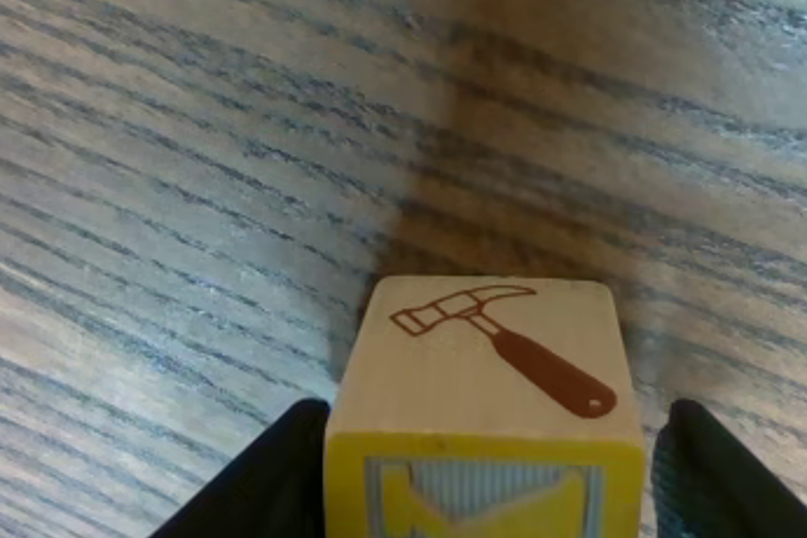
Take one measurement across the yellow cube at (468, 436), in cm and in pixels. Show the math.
Actual size ≈ 3.0 cm
Edges: (328, 436), (642, 436)
Apparent size = 642 - 328 = 314 px
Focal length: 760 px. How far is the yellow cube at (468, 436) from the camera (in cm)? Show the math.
Distance from the camera = focal length · actual size / apparent size = 760 · 3.0 / 314 = 7.3 cm
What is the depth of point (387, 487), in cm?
7.4
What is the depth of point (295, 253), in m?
0.098
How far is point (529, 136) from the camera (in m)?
0.091
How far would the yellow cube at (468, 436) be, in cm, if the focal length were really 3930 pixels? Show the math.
Distance from the camera = focal length · actual size / apparent size = 3930 · 3.0 / 314 = 37.5 cm
